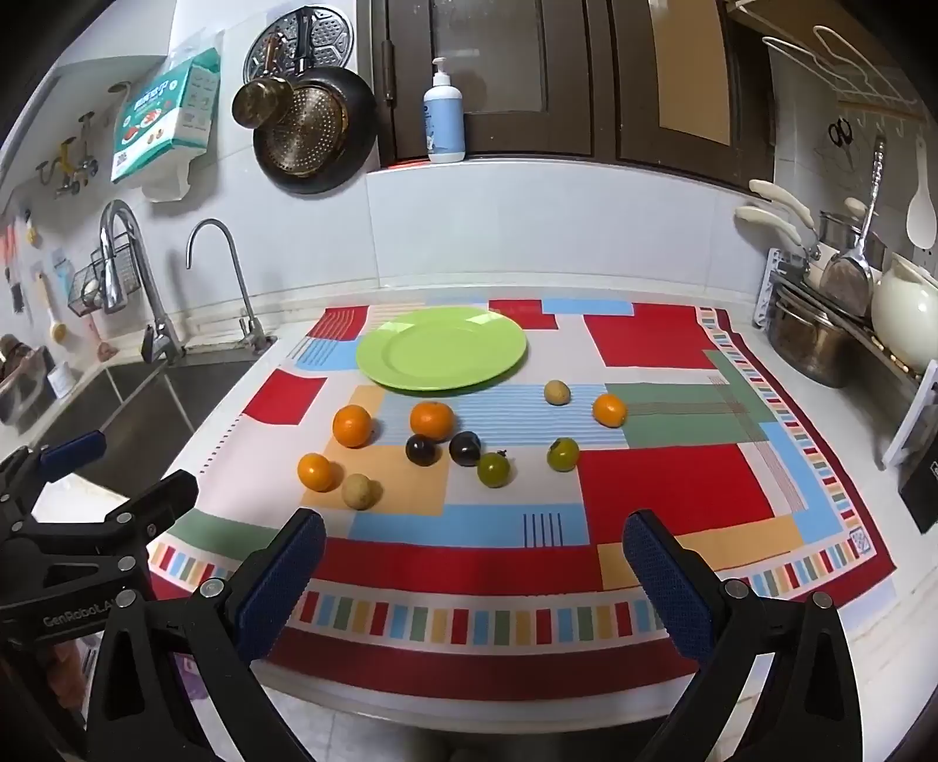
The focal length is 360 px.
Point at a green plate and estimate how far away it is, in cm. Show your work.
Position in the image: (434, 347)
Edge pixels: (357, 348), (525, 348)
Apparent size = 525 - 357 = 168 px
Actual size: about 21.9 cm
Distance = focal length * actual size / apparent size = 360 * 21.9 / 168 = 46.9 cm
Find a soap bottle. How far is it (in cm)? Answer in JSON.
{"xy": [444, 99], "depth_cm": 39.2}
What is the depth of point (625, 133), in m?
0.443
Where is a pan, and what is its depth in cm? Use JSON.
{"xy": [317, 146], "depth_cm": 40.0}
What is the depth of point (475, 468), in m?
0.311
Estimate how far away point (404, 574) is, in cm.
23.0
